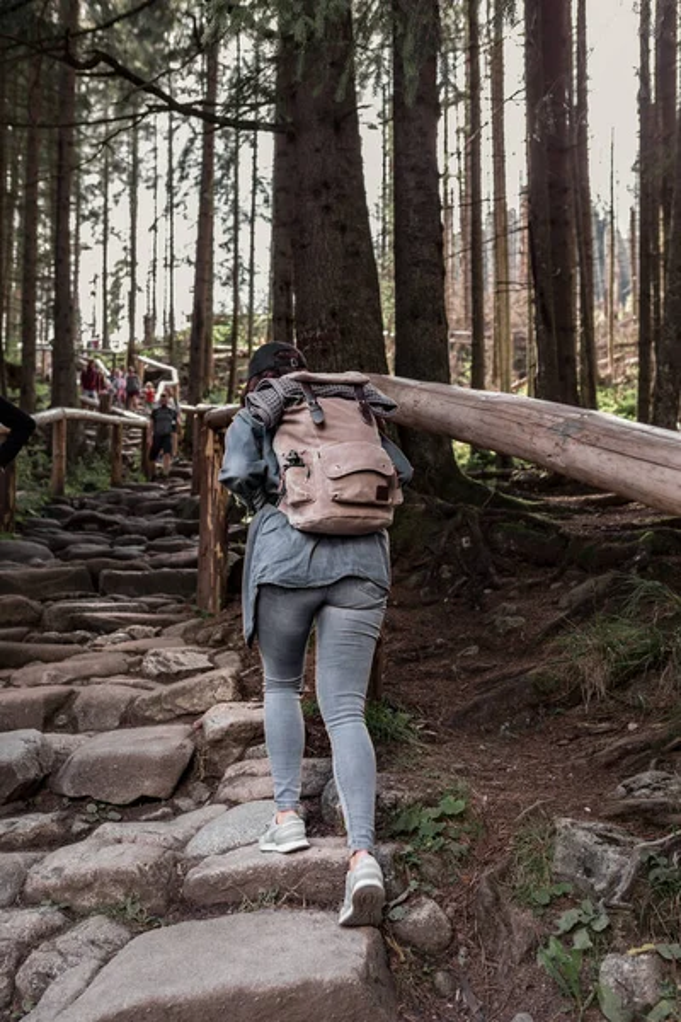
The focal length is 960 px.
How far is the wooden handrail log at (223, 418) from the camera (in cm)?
628.9
